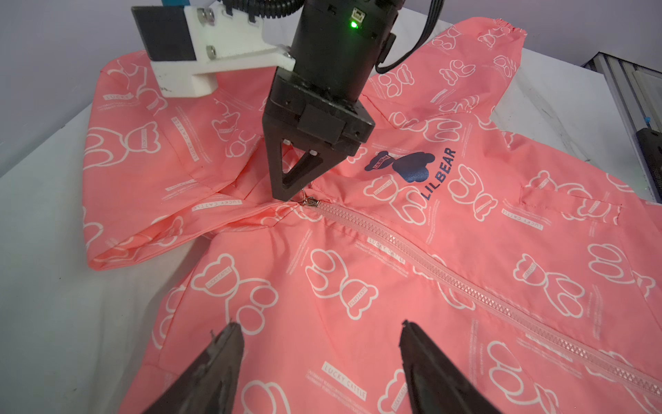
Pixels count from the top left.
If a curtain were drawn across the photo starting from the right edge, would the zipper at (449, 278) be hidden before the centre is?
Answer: yes
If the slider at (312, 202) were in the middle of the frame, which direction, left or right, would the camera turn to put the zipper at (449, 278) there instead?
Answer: right
